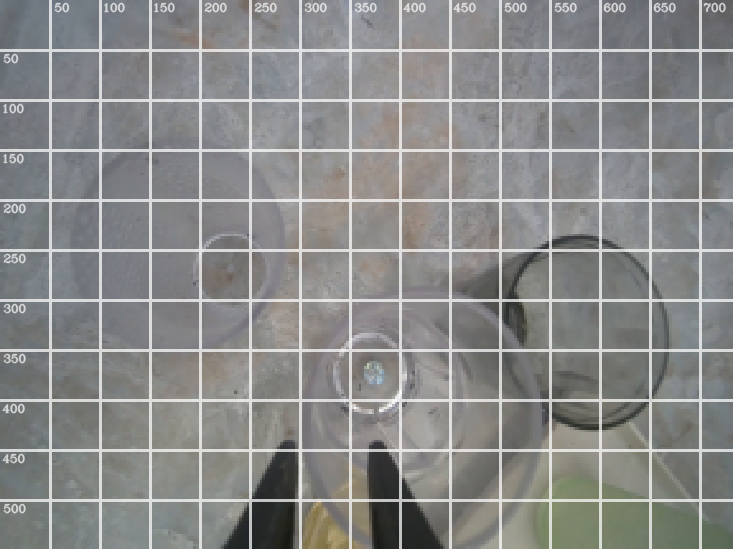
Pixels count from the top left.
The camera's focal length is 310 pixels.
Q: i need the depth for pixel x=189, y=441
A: 6.6 inches
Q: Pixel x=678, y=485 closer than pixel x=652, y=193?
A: yes
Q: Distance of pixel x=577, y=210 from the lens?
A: 9.4 inches
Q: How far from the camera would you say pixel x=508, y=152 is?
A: 9.1 inches
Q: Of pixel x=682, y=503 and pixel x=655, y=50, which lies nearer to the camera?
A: pixel x=682, y=503
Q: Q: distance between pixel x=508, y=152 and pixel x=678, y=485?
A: 9.1 inches
